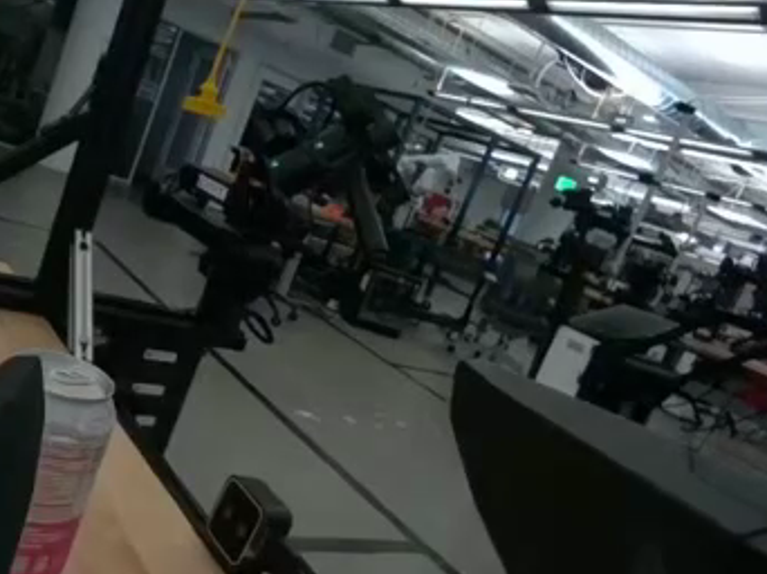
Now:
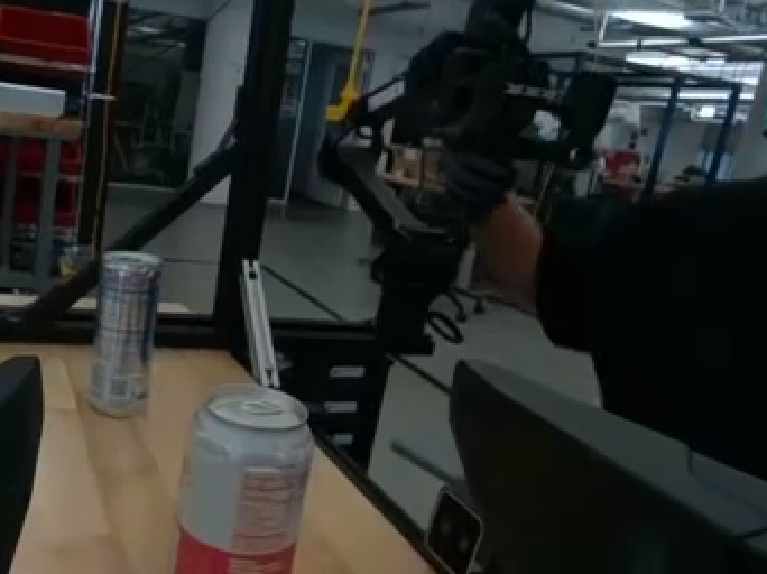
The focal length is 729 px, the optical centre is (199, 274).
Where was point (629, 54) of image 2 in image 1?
[458, 109]
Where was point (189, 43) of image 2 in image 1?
[59, 2]
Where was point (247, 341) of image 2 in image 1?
[67, 312]
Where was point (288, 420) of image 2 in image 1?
[93, 392]
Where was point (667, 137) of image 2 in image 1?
[476, 189]
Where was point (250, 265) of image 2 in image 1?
[82, 236]
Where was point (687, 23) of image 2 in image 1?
[509, 92]
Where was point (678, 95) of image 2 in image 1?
[491, 154]
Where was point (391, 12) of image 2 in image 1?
[261, 19]
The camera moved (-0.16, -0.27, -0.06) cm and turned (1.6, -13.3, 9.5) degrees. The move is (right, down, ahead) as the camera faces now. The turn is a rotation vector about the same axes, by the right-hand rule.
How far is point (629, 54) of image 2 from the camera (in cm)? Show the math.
Same point in image 1: (458, 109)
Lens distortion: small
Corrected for the turn = (458, 109) rotated by (-1.6, 13.3, -9.5) degrees = (632, 53)
Disparity in x = 632 - 629 = 3 px, too small to triangulate
Depth by eye ≈ 471.8 cm
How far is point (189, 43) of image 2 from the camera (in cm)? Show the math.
Same point in image 1: (59, 2)
Lens distortion: small
Corrected for the turn = (59, 2) rotated by (-1.6, 13.3, -9.5) degrees = (190, 43)
Disparity in x = 190 - 189 = 1 px, too small to triangulate
Depth by eye ≈ 509.7 cm
